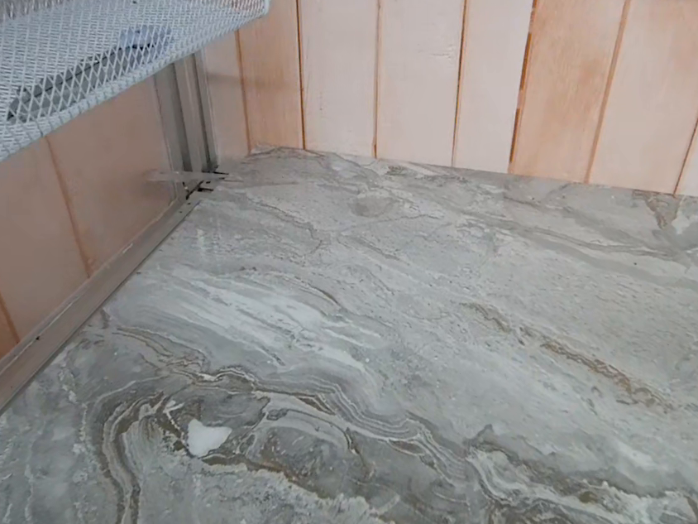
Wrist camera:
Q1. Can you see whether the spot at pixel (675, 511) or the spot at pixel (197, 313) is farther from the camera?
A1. The spot at pixel (197, 313), I'd say.

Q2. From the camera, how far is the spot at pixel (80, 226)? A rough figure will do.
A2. 17 in.

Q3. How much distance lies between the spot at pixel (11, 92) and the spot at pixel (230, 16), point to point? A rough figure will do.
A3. I'd say 6 in.

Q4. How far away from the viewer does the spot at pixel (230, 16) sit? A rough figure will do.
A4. Roughly 13 in from the viewpoint.

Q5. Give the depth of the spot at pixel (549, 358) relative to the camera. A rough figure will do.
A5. Approximately 12 in.

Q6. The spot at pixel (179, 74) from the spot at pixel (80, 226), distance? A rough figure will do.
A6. Looks like 6 in.

